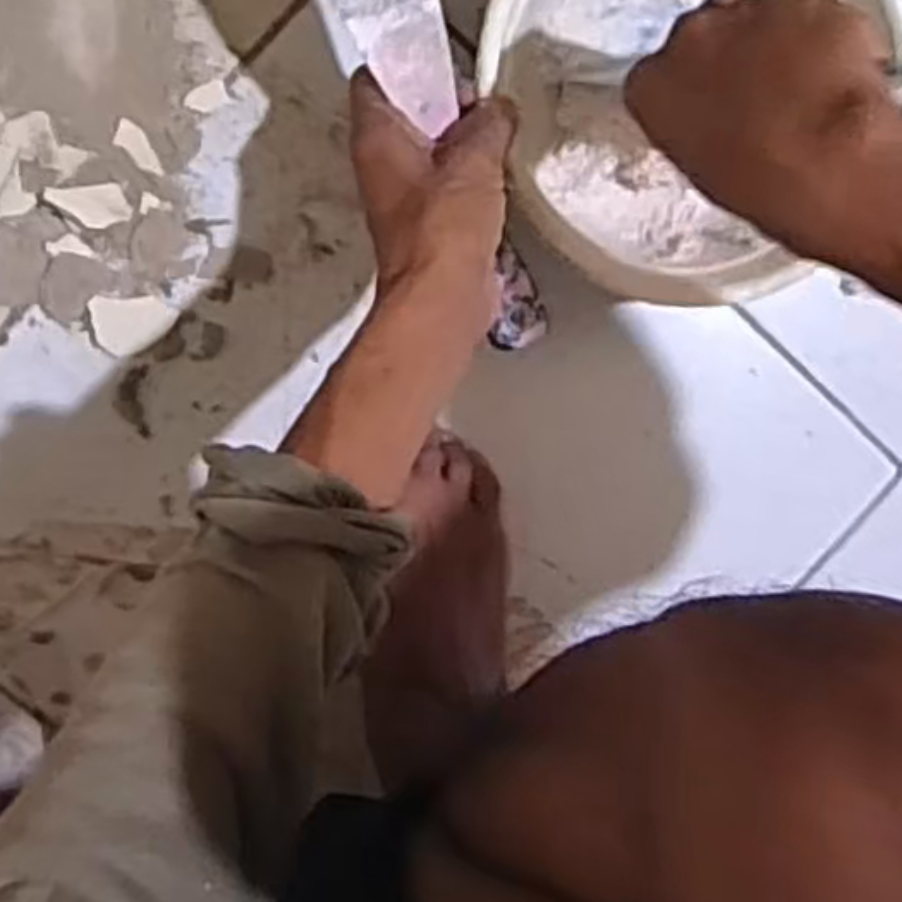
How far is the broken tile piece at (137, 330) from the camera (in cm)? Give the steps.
Opposite edges: (87, 314), (178, 314)
Actual span ≈ 4.5 cm
Span in pixels = 178 - 87 = 91 px
Focal length ≈ 1200 px
Depth = focal length * actual span / span in pixels = 1200 * 4.5 / 91 = 59.3 cm
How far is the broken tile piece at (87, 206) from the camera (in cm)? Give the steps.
Opposite edges: (43, 201), (124, 195)
Actual span ≈ 3.9 cm
Span in pixels = sqrt((124 - 43)^2 + (201 - 195)^2) = 81 px
Depth = focal length * actual span / span in pixels = 1200 * 3.9 / 81 = 57.8 cm
